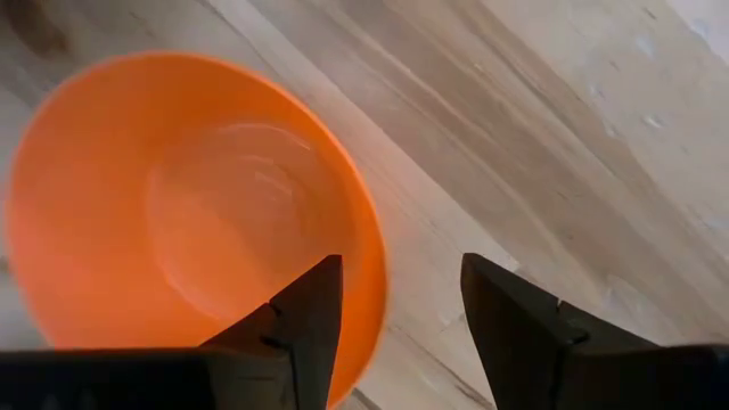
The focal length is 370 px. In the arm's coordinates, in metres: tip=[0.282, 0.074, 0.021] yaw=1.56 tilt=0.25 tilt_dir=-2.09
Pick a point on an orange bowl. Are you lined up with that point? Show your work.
Orange bowl: at (188, 191)
Going straight down, the gripper lands at: (418, 234)
Error right in the image ≈ -0.091 m
Error up in the image ≈ 0.015 m
Image right, in the arm's axes = (cos(yaw), sin(yaw)) = (cos(1.56), sin(1.56)) = (0.011, 1.000)
Image up, in the arm's axes = (-sin(yaw), cos(yaw)) = (-1.000, 0.011)
Move = error right · image right + error up · image up = -0.091 · (0.011, 1.000) + 0.015 · (-1.000, 0.011) = (-0.016, -0.091) m
New position = tip + move = (0.282, 0.074) + (-0.016, -0.091) = (0.266, -0.017) m
Distance to move = √((-0.016)² + (-0.091)²) = 0.092 m
Lined up (within 0.02 m)? 0.092 ≥ 0.02, so no
